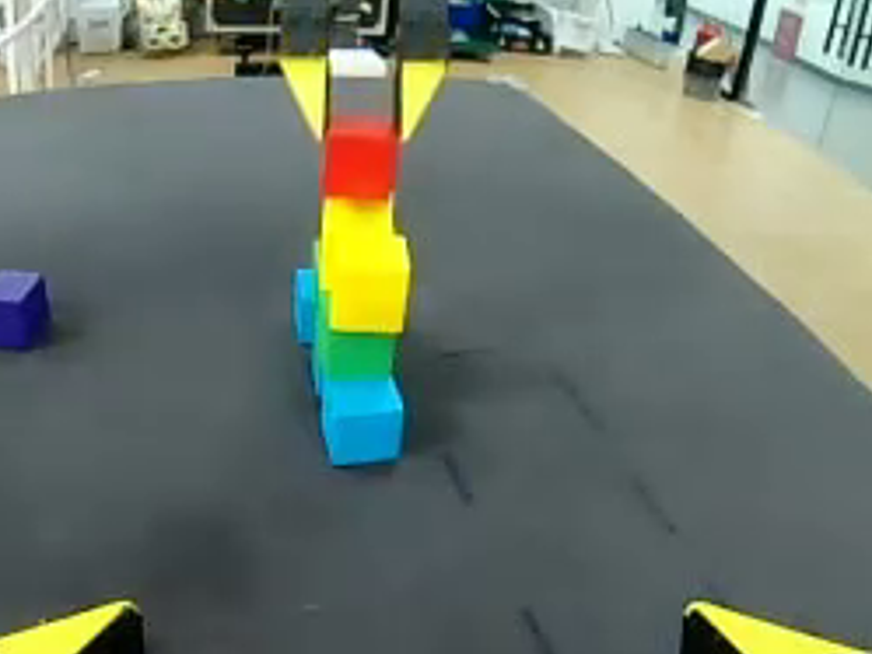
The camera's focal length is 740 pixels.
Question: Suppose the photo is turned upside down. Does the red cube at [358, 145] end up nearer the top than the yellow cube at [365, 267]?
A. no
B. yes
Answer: A.

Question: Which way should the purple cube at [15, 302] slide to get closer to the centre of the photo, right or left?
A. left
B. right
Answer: B.

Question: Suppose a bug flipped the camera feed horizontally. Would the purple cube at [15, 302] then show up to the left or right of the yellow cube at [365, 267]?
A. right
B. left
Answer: A.

